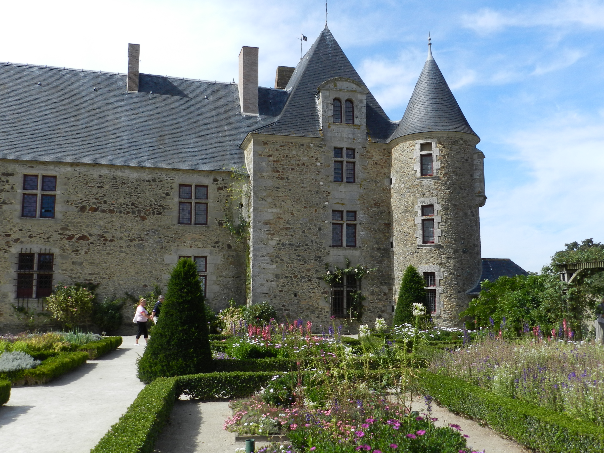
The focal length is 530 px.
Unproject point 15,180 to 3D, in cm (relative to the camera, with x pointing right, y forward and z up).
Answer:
(-778, 1446, 125)

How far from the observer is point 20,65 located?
1702 centimetres

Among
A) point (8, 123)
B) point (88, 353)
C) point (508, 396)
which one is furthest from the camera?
point (8, 123)

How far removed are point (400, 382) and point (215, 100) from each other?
14.4 m

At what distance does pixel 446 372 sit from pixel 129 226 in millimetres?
10495

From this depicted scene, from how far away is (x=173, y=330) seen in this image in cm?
755

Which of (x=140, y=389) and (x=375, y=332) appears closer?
(x=140, y=389)

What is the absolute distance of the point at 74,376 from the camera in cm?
852

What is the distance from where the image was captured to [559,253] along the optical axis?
98.5 feet

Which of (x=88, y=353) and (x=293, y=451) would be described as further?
(x=88, y=353)

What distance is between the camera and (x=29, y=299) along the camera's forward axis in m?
14.1

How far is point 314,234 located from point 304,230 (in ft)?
1.06

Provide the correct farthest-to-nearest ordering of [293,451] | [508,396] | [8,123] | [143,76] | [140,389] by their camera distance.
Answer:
[143,76]
[8,123]
[140,389]
[508,396]
[293,451]

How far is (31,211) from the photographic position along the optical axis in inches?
572

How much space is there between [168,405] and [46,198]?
1072 centimetres

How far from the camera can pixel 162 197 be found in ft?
49.9

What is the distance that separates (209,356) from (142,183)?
8.68 metres

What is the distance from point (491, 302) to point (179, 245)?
863 cm

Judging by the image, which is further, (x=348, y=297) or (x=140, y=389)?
(x=348, y=297)

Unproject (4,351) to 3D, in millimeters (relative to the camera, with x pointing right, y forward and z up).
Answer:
(-4973, 8880, -2094)

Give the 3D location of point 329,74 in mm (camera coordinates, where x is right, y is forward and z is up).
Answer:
(894, 16938, 4912)

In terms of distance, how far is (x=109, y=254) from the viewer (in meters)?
14.7

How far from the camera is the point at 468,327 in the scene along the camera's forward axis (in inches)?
547
